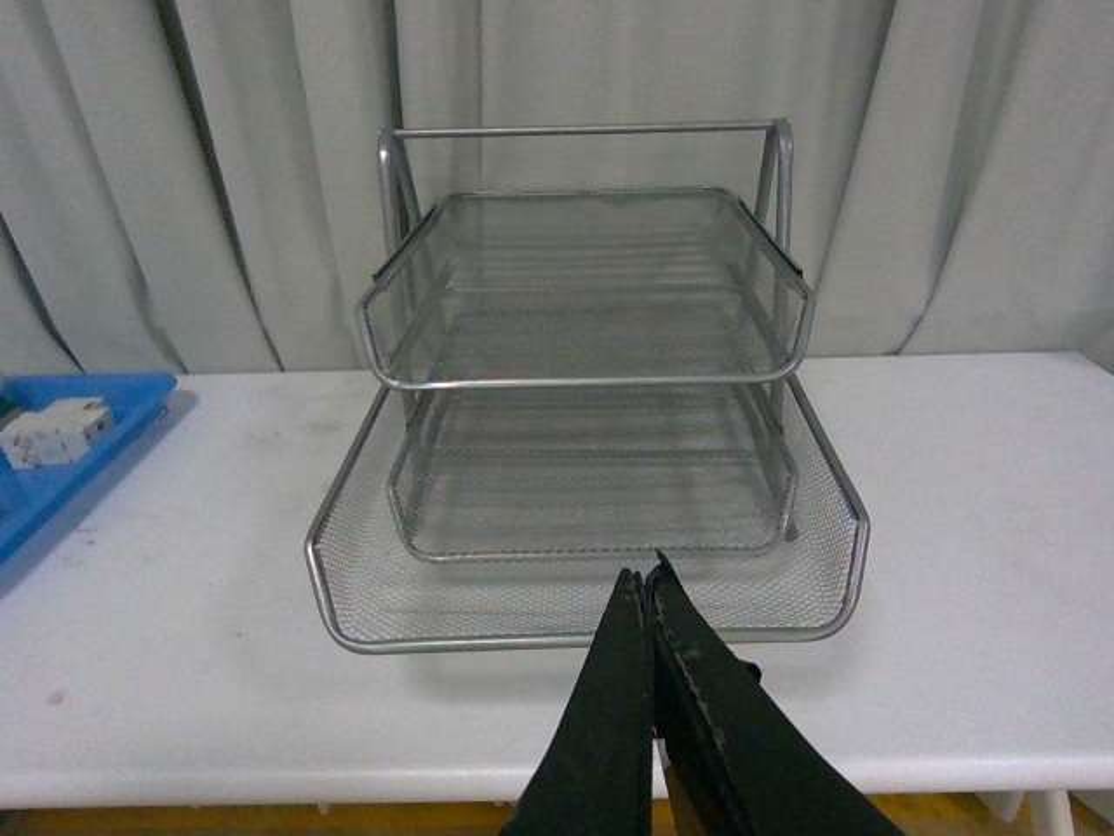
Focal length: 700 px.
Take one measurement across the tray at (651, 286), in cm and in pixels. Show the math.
Physical size ≈ 24.7 cm
Opposite edges: (367, 293), (804, 283)
Apparent size = √((804 - 367)² + (293 - 283)²) = 437 px
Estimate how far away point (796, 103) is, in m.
0.600
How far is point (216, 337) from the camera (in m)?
0.716
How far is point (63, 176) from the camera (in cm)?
61.6
